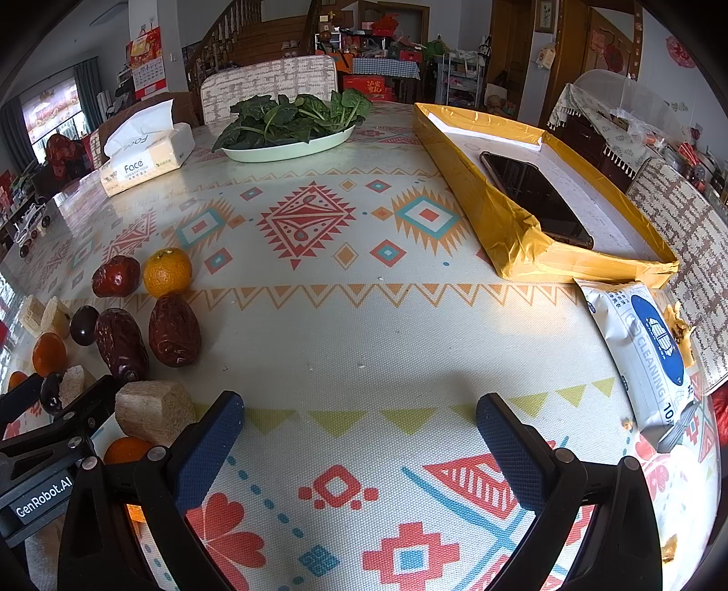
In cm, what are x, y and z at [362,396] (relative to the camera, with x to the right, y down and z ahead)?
(0.1, 3.6, 11.9)

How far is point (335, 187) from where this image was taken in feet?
0.743

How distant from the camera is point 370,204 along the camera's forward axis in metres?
0.208

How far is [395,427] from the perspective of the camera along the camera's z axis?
0.111 m

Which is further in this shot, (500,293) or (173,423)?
(500,293)

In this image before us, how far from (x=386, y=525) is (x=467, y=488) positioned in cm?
3.6

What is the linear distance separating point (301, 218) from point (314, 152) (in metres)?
0.131

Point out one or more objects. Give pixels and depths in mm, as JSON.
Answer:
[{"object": "phone", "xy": [537, 200], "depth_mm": 208}, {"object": "yellow tray", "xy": [509, 227], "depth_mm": 141}, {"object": "mandarin", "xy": [166, 271], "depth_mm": 134}, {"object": "sugarcane chunk", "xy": [154, 411], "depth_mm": 84}, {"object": "tissue pack", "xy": [145, 159], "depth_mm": 253}]

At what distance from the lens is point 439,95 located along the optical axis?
8.879ft

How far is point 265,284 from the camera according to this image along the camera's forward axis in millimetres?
158

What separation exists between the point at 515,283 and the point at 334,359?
123 millimetres

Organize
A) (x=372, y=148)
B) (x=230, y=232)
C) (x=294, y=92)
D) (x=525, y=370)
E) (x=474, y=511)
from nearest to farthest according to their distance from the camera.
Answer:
(x=474, y=511)
(x=525, y=370)
(x=230, y=232)
(x=372, y=148)
(x=294, y=92)

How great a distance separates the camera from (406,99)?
2454 mm

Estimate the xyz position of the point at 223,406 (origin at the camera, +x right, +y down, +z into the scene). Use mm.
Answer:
(-51, 34, 91)

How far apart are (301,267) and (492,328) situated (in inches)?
4.61

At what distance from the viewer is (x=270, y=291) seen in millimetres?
155

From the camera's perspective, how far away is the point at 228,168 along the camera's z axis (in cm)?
26.8

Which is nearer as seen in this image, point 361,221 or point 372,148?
point 361,221
